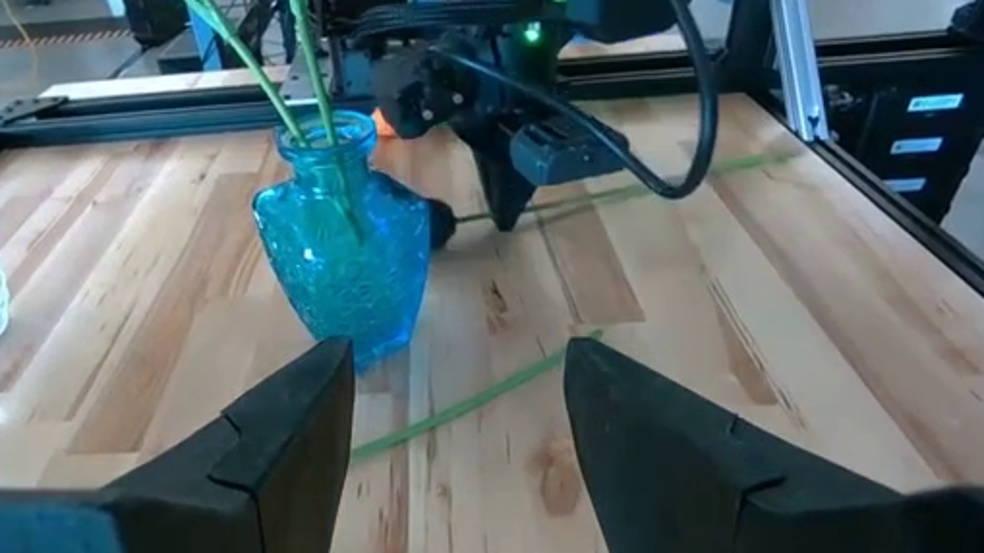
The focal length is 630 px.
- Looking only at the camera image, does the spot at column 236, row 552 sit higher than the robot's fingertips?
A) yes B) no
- B
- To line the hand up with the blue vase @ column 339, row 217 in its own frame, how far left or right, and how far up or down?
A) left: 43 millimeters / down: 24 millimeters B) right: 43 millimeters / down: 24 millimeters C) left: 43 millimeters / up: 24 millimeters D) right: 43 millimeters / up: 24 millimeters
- A
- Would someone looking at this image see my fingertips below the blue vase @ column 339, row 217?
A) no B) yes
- B
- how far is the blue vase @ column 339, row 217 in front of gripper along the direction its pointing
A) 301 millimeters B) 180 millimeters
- B
